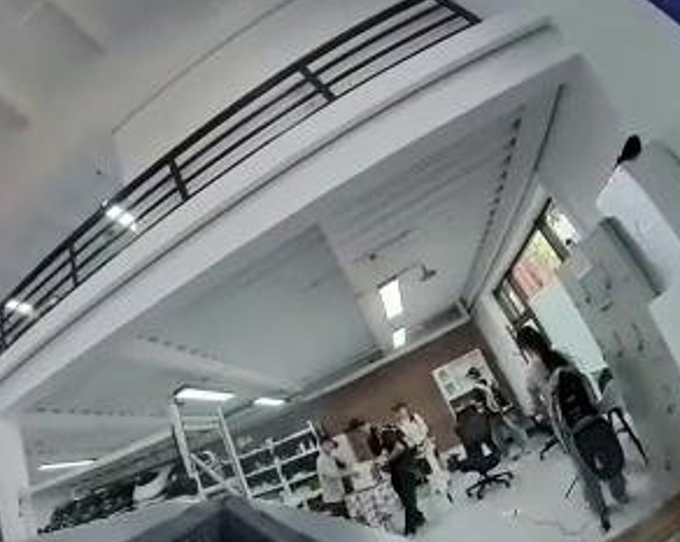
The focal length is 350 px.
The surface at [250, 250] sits 206 centimetres from the camera.
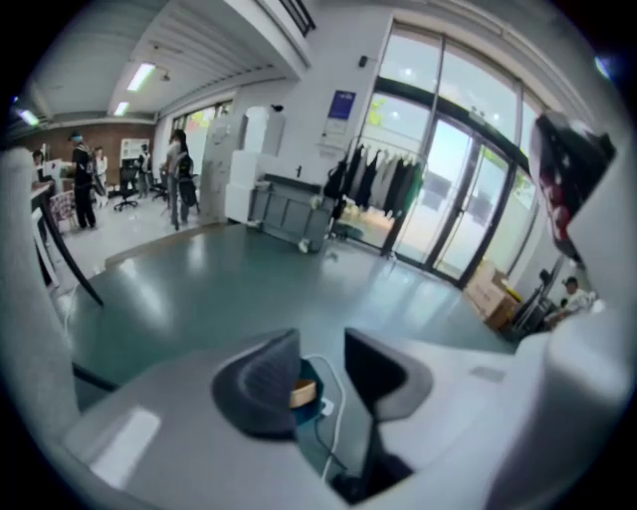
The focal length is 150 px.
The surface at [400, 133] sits 167 centimetres from the camera.
